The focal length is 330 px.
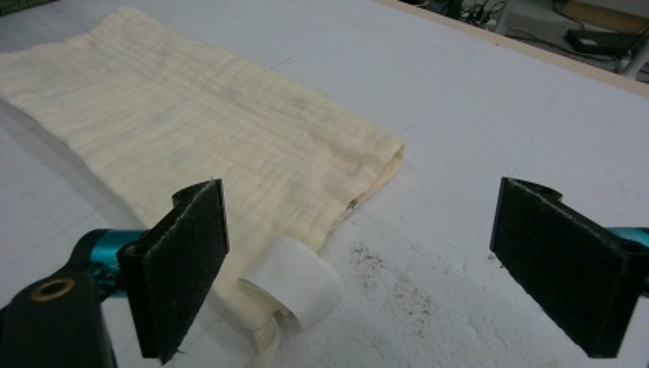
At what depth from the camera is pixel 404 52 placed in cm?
31.7

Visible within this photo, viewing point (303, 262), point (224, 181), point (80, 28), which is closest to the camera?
point (303, 262)

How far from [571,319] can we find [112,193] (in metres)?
0.217

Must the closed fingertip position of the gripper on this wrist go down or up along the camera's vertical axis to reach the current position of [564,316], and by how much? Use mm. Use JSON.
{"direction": "down", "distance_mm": 23}

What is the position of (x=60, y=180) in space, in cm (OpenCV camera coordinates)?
(-15.8, -0.2, 19.8)

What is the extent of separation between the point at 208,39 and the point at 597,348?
0.348m

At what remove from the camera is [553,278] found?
76 millimetres

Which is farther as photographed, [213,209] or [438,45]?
[438,45]

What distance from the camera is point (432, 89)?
27.8 centimetres

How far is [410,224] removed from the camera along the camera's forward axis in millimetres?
189

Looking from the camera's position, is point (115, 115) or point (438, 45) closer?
point (115, 115)

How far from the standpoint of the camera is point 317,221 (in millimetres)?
181

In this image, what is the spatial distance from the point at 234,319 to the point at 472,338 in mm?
108

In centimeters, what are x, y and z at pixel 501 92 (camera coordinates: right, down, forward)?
(15.0, -7.7, 28.1)

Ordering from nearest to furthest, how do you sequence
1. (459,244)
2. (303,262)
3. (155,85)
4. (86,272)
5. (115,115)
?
(86,272) → (303,262) → (459,244) → (115,115) → (155,85)

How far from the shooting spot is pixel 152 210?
18.5 centimetres

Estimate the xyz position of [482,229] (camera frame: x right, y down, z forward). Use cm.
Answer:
(9.0, 2.6, 18.9)

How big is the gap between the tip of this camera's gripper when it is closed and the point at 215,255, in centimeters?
4.6

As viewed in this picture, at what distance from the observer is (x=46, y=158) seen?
20.9cm

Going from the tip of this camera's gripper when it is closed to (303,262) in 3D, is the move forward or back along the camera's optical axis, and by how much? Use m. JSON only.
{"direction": "forward", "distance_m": 0.045}

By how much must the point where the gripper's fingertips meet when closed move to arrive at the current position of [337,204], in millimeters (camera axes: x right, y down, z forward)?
(-2, 5, 72)

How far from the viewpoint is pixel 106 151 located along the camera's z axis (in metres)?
0.215

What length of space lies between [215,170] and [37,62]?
21.2 centimetres

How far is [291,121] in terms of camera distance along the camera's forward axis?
0.742 feet

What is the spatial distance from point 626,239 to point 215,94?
9.65 inches

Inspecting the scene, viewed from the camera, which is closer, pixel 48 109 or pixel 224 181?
pixel 224 181

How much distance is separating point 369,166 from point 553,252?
12.7cm
